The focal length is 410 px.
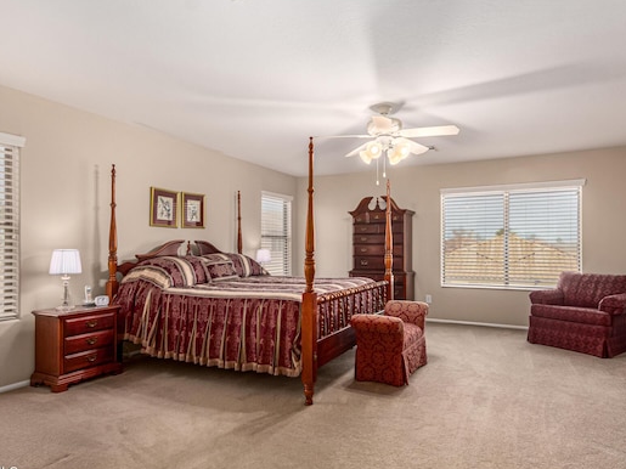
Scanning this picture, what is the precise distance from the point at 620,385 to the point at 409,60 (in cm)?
335

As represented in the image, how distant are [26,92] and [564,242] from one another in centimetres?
669

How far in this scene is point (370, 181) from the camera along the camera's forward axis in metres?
7.23

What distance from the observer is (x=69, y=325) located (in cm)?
361

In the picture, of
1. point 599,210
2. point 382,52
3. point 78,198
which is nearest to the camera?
point 382,52

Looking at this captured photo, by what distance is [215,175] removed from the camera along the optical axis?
589 cm

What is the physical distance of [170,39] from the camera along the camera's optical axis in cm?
270

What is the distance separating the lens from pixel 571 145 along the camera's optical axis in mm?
5384

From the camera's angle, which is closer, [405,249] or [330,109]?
[330,109]

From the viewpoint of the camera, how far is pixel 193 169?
5.52 meters

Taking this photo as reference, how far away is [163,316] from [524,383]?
11.2ft

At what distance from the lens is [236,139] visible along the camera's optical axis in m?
5.19

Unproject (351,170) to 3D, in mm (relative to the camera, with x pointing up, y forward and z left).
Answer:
(1111, 7173, -682)

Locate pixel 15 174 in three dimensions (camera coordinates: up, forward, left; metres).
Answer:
(0.53, 3.65, 2.60)

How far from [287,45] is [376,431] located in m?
2.64

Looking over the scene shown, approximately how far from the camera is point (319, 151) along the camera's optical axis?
5.73 meters

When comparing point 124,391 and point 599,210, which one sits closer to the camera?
point 124,391

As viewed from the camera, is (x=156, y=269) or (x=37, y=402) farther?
(x=156, y=269)

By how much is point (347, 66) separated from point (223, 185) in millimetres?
3398

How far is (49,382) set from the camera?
3.57 m

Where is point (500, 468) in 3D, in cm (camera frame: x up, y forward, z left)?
(-130, 226, -104)

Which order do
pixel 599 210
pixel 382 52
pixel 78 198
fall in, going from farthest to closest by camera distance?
pixel 599 210 → pixel 78 198 → pixel 382 52

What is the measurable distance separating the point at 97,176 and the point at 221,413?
2797mm
